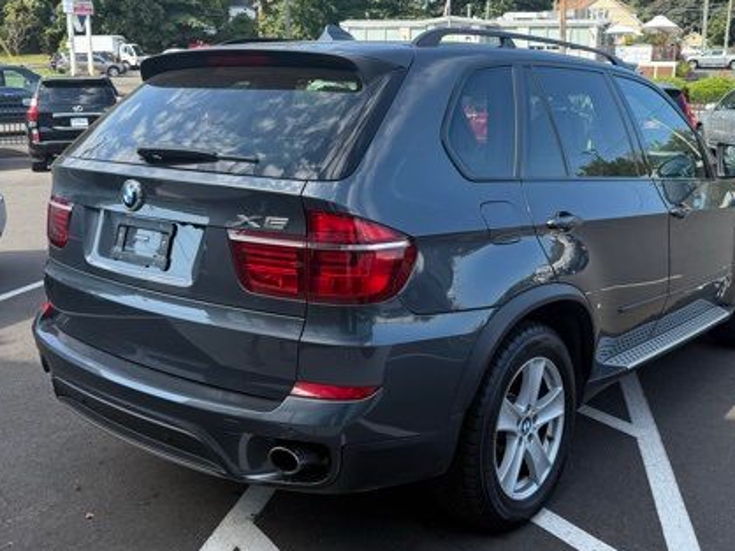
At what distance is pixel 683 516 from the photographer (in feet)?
11.0

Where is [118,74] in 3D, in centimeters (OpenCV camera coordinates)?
(-1559, -1262, 5236)

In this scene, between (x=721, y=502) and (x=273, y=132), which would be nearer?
(x=273, y=132)

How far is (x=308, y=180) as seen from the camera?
8.75ft

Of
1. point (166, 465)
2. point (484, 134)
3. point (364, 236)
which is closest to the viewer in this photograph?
point (364, 236)

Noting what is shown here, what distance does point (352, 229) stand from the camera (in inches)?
102

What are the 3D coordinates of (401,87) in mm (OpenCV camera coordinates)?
(121, -666, 2893)

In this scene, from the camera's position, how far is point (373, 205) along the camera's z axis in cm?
262

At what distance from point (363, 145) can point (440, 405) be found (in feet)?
2.98

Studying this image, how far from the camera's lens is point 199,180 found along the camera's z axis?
2.84 metres

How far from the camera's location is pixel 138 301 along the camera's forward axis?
9.98ft

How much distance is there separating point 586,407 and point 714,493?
1039 millimetres

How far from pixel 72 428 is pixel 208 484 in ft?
3.18

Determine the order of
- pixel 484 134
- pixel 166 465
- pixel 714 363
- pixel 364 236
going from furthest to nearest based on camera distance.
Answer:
pixel 714 363
pixel 166 465
pixel 484 134
pixel 364 236

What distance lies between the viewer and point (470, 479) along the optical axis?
3.02 metres

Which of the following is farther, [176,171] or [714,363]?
[714,363]

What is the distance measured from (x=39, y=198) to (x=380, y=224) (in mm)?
10844

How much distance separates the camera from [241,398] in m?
2.79

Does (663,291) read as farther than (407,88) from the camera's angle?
Yes

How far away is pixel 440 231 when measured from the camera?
275cm

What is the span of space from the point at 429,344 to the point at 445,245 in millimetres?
332

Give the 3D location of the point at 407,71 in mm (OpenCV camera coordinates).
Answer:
(143, -737, 2949)

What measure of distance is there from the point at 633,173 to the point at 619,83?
520 millimetres
